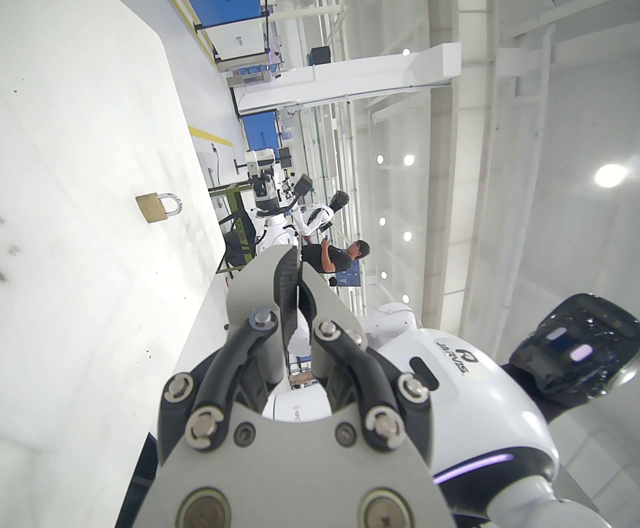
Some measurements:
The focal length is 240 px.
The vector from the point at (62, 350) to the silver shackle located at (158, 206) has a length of 0.8 feet.
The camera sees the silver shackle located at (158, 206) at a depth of 1.2 feet.
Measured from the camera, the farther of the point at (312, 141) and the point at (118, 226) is the point at (312, 141).
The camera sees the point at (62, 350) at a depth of 0.7 feet.
